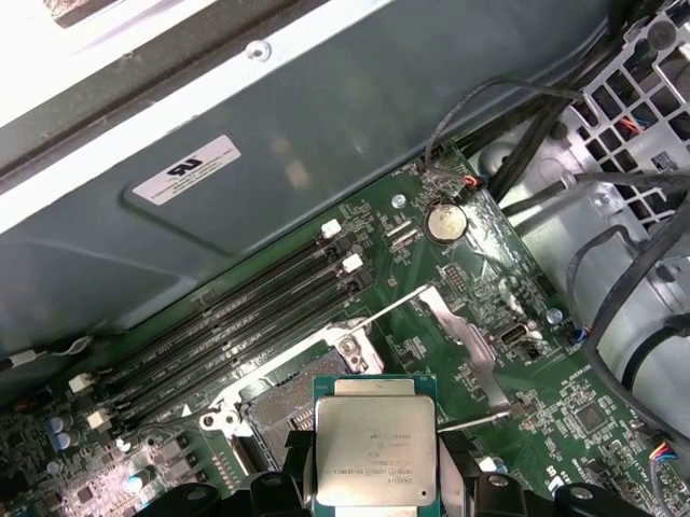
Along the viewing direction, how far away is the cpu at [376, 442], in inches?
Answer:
Roughly 5.9 inches.
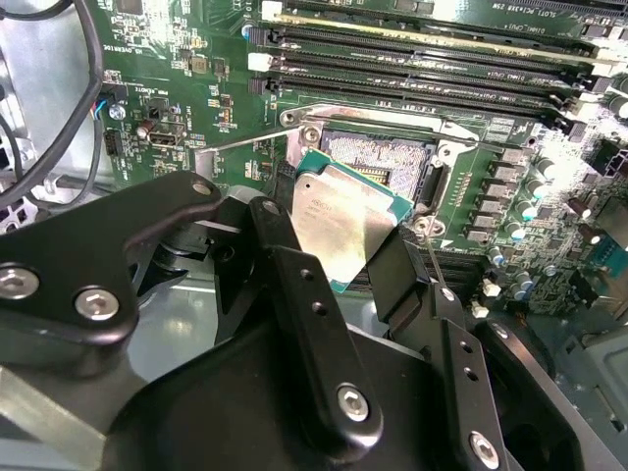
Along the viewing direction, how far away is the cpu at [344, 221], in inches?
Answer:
Roughly 5.8 inches.
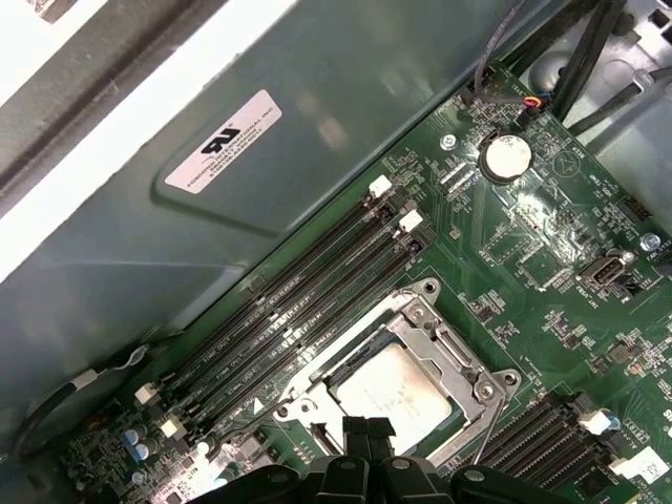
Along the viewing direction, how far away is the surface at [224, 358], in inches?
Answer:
Roughly 8.1 inches.
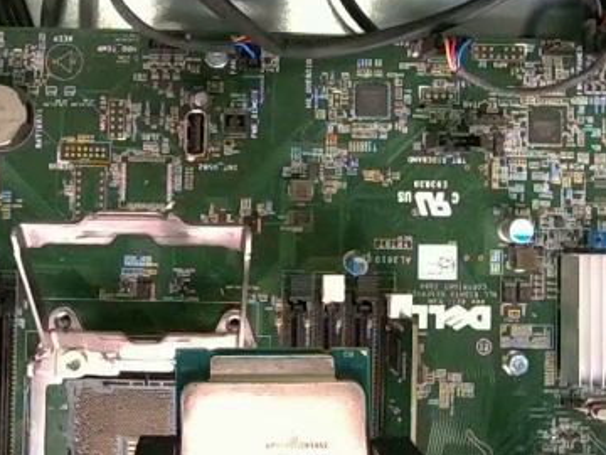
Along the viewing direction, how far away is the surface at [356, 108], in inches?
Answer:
Roughly 8.7 inches.
